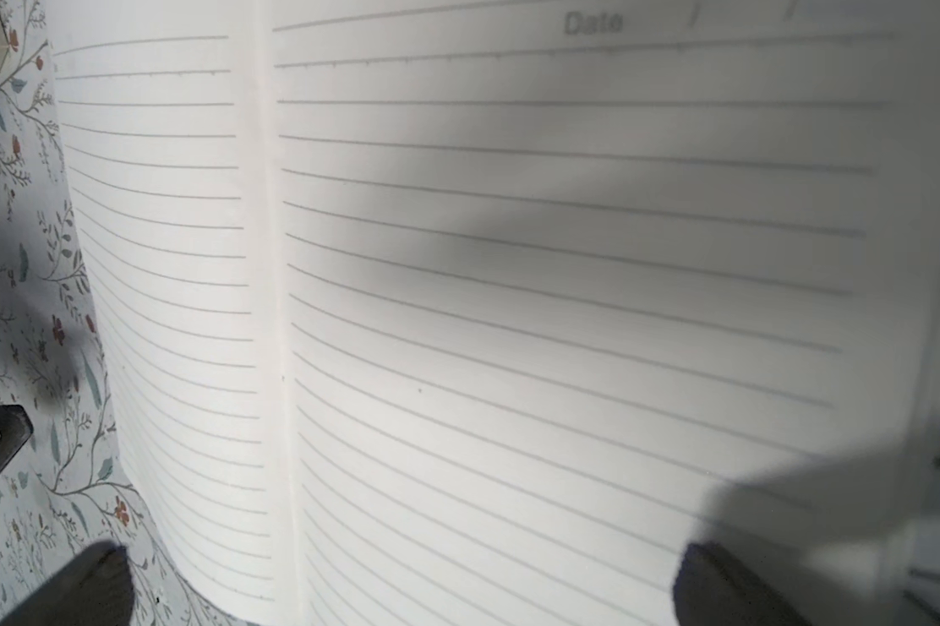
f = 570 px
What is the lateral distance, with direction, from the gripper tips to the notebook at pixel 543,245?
The horizontal offset in the image from the tool tip to the notebook at pixel 543,245 is 2.6cm right.
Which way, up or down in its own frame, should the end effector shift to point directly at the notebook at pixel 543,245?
For pointing at the notebook at pixel 543,245, the required vertical shift in the end effector's frame is up.
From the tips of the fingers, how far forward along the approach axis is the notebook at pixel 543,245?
The along-axis distance from the fingertips to the notebook at pixel 543,245 works out to 3.9cm.
